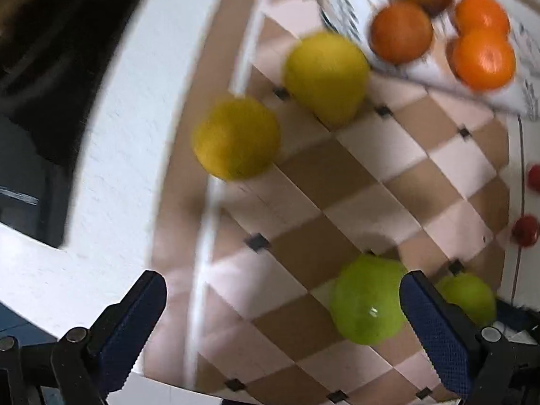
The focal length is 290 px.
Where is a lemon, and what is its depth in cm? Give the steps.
Location: (236, 143)
Opposite edges: (210, 173), (266, 107)
Size in the image = sqrt((266 - 210)^2 + (173 - 107)^2) = 87 px
Physical size: about 5.3 cm
Distance from the camera = focal length * physical size / size in the image = 290 * 5.3 / 87 = 17.7 cm
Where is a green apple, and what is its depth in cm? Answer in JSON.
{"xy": [367, 314], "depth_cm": 15.2}
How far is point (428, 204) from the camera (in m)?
0.207
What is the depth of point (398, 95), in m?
0.220
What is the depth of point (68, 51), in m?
0.220
